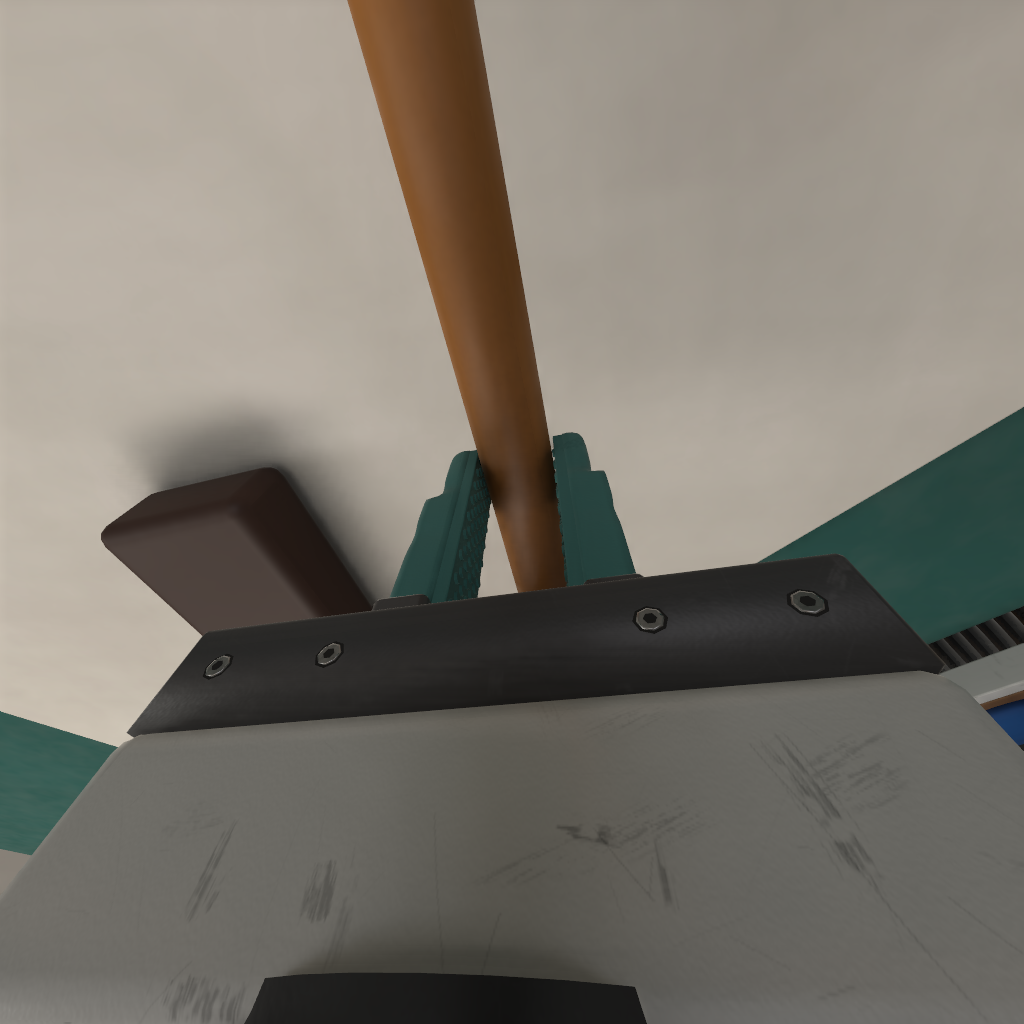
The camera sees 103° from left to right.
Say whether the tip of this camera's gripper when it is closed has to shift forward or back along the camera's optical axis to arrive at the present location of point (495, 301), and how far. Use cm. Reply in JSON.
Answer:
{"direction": "back", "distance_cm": 4.7}

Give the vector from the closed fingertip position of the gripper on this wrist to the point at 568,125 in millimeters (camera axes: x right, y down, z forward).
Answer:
(23, -163, 38)

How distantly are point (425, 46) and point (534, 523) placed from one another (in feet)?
0.388

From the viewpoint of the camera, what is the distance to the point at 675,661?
0.052 meters

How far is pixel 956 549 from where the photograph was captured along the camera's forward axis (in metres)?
0.342

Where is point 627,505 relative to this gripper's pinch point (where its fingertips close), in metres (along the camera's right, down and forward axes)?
(0.086, 0.012, 0.162)

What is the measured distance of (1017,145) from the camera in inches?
7.40

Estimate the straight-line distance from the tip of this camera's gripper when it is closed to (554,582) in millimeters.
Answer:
49

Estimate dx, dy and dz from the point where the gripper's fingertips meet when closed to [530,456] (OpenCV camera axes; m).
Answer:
(0.003, -0.001, -0.021)

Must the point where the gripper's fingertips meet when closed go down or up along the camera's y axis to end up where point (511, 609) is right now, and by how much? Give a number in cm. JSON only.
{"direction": "down", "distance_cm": 3.3}

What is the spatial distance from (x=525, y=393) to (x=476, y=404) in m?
0.015

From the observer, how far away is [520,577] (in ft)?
0.540

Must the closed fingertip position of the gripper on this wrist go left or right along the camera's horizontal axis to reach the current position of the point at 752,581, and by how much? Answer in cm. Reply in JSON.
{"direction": "right", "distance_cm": 3.2}

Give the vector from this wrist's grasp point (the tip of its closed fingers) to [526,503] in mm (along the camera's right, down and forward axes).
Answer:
(2, 14, -12)

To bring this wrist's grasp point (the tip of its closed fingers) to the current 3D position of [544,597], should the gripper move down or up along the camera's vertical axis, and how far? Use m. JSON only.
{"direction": "down", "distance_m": 0.031}

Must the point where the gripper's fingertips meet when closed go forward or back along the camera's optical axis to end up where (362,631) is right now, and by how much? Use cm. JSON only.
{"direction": "back", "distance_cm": 8.3}

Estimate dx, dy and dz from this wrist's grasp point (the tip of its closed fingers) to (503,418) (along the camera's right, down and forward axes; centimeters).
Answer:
(-0.6, -1.1, -3.0)

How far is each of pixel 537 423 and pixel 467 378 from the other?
26 millimetres

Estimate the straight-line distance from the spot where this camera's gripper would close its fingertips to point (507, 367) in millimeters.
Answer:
44

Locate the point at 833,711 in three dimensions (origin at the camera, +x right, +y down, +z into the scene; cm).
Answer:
(3.4, 2.1, 4.3)
